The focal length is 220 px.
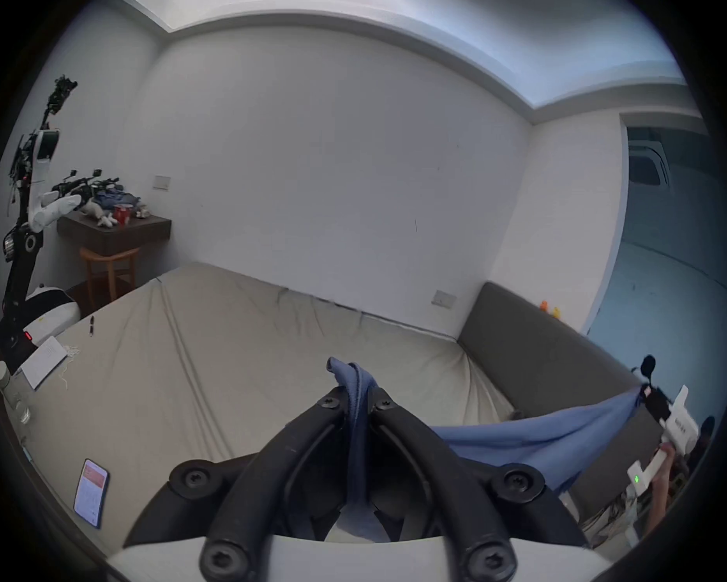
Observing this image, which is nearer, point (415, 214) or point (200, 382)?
point (200, 382)

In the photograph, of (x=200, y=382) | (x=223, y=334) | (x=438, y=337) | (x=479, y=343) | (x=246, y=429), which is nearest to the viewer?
(x=246, y=429)

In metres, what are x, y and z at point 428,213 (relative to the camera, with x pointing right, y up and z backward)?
(0.412, 0.489, -1.307)

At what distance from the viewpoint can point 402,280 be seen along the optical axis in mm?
1435

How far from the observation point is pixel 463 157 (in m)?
1.19

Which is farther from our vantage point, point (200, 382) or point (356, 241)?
point (356, 241)

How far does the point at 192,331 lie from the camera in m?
0.68

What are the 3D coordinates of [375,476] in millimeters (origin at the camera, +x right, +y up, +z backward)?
(6, -85, -78)

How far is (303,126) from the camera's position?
105.5 cm

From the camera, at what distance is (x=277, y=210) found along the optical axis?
121.7cm

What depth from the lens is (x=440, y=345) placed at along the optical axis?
1.39 metres

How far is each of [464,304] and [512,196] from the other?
2.938ft

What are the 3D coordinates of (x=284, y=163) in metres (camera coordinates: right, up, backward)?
(-0.468, 0.757, -1.126)

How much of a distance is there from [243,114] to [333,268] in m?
1.20

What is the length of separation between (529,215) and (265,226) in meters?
1.72

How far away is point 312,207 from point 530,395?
156.2cm

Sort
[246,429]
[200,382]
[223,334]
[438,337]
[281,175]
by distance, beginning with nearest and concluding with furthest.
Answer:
[246,429] < [200,382] < [223,334] < [281,175] < [438,337]

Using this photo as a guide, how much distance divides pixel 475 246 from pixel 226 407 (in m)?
1.61

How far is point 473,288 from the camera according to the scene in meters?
1.50

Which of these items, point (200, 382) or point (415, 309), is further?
point (415, 309)

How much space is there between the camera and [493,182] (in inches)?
49.47

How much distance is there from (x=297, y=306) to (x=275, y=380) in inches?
23.48

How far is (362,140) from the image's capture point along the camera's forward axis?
1.12 metres
